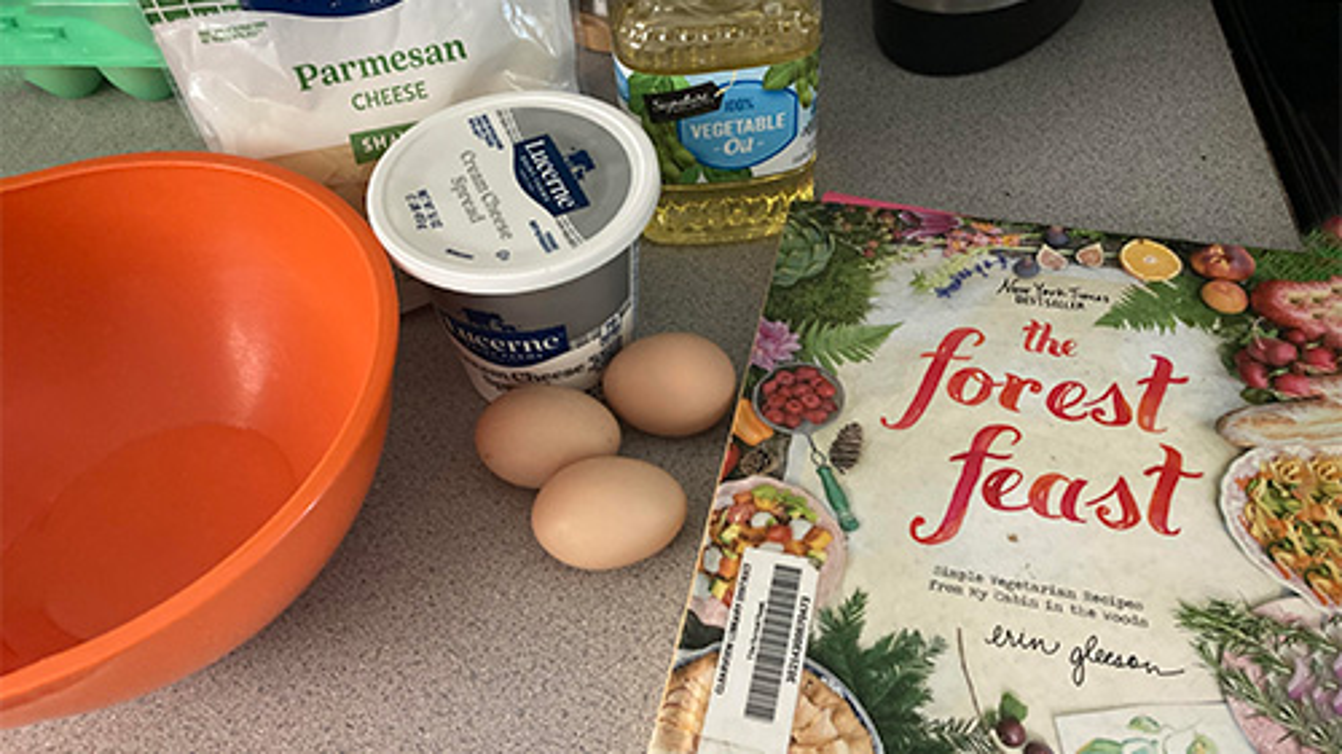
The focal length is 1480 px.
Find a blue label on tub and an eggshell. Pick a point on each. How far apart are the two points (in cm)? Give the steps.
Blue label on tub: at (505, 339), depth ≈ 59.3 cm
Eggshell: at (607, 513), depth ≈ 55.2 cm
Gap across the image ≈ 7.9 cm
Depth gap = 59.3 − 55.2 = 4.1 cm
Total distance = √(gap across the image² + depth gap²) = √(7.9² + 4.1²) = 8.9 cm
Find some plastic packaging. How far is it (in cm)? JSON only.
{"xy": [522, 232], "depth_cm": 57.6}
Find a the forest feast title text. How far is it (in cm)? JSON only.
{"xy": [1058, 406], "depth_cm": 57.4}
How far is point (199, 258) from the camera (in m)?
0.63
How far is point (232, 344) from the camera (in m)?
0.64
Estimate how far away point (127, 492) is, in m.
0.62
